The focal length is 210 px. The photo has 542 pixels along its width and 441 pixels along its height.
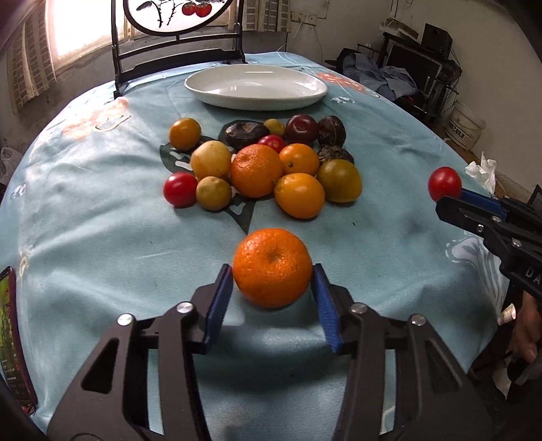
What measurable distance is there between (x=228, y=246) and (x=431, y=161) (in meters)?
0.31

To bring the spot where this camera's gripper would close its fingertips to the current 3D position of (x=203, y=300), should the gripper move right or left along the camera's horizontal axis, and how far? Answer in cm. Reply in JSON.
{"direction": "left", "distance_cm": 3.0}

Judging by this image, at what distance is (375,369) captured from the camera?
44 mm

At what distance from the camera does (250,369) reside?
3.61 inches

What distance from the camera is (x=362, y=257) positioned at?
0.15 metres

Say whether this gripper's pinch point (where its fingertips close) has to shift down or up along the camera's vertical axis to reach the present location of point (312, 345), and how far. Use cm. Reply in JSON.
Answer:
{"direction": "down", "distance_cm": 3.3}

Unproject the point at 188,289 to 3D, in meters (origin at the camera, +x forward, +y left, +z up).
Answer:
(0.124, 0.055, -0.049)

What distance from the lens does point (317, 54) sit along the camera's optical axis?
109.3cm

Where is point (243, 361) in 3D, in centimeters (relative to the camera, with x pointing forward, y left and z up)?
(9.3, 1.5, -8.0)

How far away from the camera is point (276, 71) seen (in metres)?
0.39

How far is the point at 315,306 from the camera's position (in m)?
0.12

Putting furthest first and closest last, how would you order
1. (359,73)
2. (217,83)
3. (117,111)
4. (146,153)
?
1. (359,73)
2. (217,83)
3. (117,111)
4. (146,153)

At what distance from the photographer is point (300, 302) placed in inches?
4.95

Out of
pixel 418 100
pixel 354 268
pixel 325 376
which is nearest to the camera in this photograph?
pixel 325 376

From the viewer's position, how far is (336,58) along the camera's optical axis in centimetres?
115.1

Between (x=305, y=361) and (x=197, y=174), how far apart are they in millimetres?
158

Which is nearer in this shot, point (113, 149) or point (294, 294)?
point (294, 294)

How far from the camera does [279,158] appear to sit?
17.1cm

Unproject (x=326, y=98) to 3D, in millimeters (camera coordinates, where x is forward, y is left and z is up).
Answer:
(331, -101, 214)

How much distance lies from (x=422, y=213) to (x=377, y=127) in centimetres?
17.8

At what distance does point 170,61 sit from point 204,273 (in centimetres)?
57.1

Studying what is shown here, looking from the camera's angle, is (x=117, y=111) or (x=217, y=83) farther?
(x=217, y=83)

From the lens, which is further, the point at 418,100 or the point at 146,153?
the point at 418,100

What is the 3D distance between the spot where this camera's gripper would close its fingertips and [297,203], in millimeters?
53

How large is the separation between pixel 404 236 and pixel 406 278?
44 mm

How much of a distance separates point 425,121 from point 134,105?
1.26 m

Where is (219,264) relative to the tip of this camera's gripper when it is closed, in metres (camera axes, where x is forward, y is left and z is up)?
(0.007, 0.035, 0.001)
